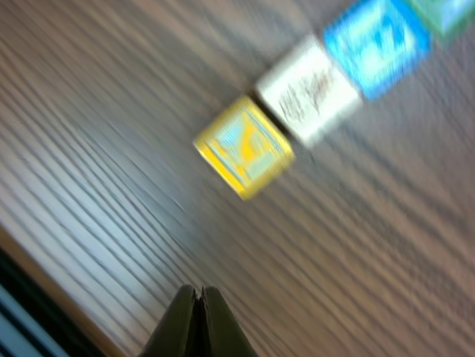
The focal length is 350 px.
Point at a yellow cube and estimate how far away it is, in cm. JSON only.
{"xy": [241, 145], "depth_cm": 14.6}
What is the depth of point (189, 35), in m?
0.167
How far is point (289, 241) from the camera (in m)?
0.184
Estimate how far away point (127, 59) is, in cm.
17.3
